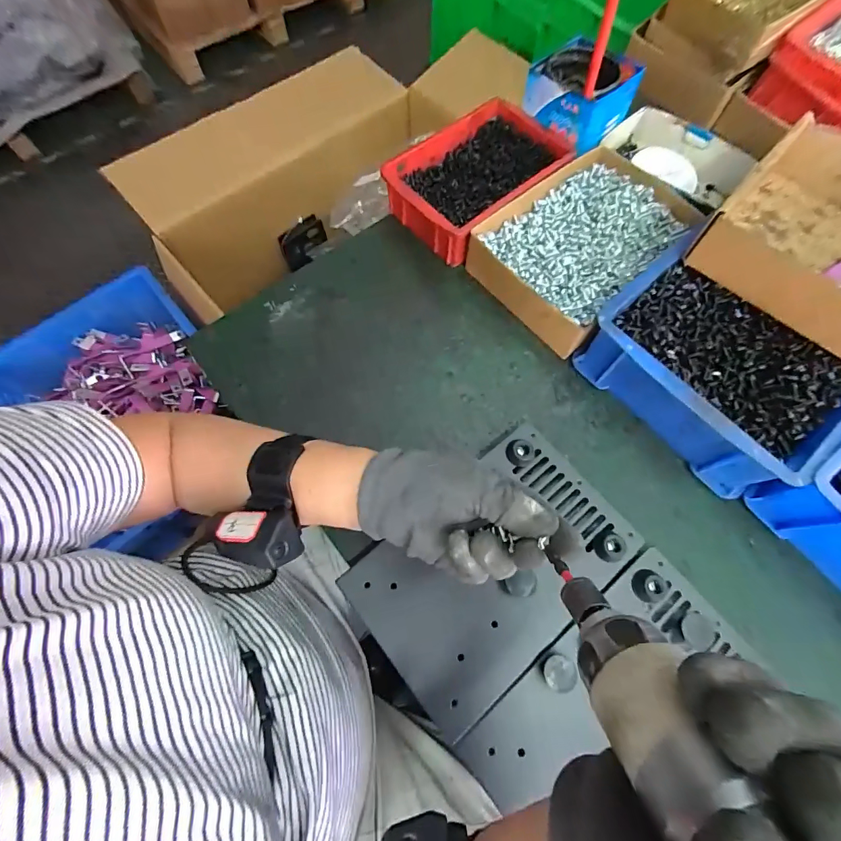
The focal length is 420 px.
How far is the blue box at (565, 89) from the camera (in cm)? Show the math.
Endpoints: (642, 67), (575, 150)
True size ≈ 12.3 cm
Size in the image = √((642 - 575)² + (150 - 67)²) = 107 px
Distance from the camera = focal length · true size / size in the image = 420 · 12.3 / 107 = 48.3 cm
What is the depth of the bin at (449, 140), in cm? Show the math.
Endpoints: (405, 227), (525, 113)
True size ≈ 19.6 cm
Size in the image = √((525 - 405)² + (227 - 113)²) = 166 px
Distance from the camera = focal length · true size / size in the image = 420 · 19.6 / 166 = 49.6 cm
